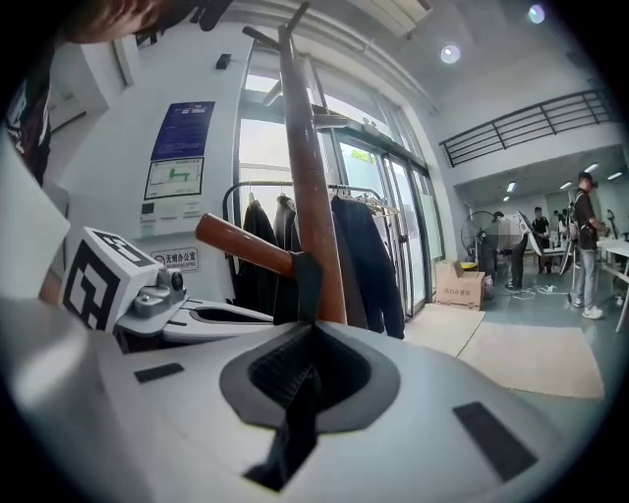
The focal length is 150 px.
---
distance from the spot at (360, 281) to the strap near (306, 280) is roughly 56 cm
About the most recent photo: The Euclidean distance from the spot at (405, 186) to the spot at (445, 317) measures 199 cm.
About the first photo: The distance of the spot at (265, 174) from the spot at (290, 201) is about 68 cm.
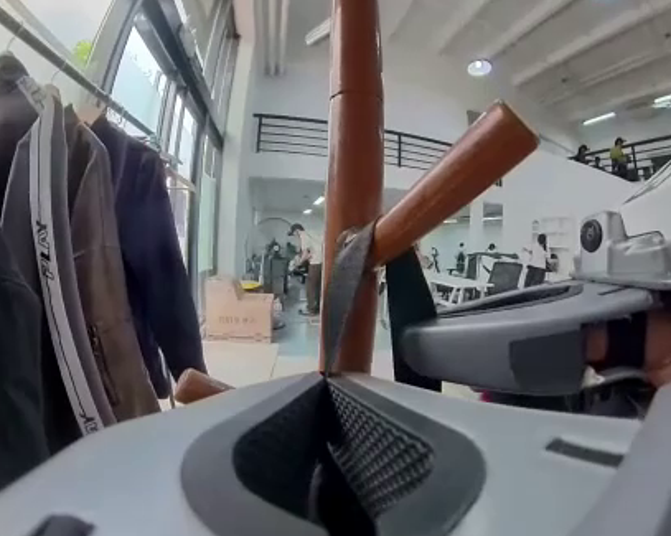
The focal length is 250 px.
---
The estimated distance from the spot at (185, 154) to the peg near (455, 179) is 261 cm.
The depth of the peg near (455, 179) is 9 cm.
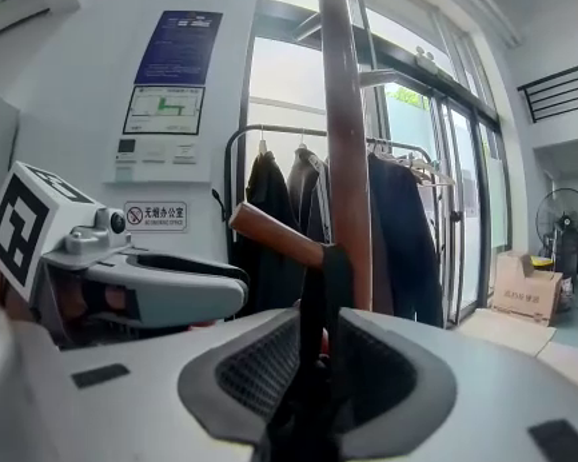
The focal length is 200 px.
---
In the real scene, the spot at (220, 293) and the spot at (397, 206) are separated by 63 cm, point to point.
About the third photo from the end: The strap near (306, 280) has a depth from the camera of 11 cm.
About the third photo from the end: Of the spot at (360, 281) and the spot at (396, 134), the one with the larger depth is the spot at (396, 134).
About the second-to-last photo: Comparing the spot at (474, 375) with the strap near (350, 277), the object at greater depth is the strap near (350, 277).
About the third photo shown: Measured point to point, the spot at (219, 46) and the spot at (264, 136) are 48 cm apart.
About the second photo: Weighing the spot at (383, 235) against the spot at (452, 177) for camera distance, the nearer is the spot at (452, 177).
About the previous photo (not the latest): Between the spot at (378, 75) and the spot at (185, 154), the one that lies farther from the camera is the spot at (185, 154).
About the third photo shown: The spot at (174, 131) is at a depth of 65 cm.
